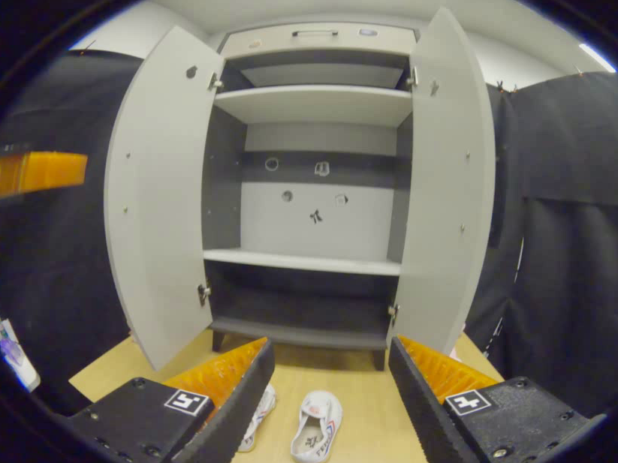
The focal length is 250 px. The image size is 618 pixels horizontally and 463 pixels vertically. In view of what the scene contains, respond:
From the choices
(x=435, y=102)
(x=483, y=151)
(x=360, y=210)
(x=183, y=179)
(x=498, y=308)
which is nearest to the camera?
(x=483, y=151)

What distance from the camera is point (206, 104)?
0.452m

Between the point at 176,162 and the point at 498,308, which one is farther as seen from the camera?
the point at 498,308

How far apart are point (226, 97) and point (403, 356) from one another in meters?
0.629

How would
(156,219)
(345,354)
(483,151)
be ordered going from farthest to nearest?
(345,354), (156,219), (483,151)

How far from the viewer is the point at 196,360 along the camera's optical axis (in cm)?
53.0

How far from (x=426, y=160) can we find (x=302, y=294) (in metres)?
0.611

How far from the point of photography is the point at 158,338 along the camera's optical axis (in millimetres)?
351

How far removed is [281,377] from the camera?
509mm

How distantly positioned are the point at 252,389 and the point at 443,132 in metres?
0.402

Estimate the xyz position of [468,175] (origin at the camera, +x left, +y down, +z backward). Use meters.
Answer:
(-0.186, -0.079, -0.234)

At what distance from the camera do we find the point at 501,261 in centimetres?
88.4

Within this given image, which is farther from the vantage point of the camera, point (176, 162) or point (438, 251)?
point (176, 162)

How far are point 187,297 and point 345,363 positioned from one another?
0.463 metres

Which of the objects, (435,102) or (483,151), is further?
(435,102)

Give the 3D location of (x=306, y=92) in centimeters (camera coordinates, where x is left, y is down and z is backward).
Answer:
(1.2, -35.8, -46.2)

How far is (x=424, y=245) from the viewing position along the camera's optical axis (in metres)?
0.373

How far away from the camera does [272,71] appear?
57.8cm

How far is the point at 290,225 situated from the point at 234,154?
0.317 meters

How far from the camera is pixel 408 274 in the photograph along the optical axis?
0.436 metres

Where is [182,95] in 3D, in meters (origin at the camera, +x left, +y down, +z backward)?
(0.258, -0.311, -0.357)

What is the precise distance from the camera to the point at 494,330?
91.7cm

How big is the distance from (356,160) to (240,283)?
600 millimetres
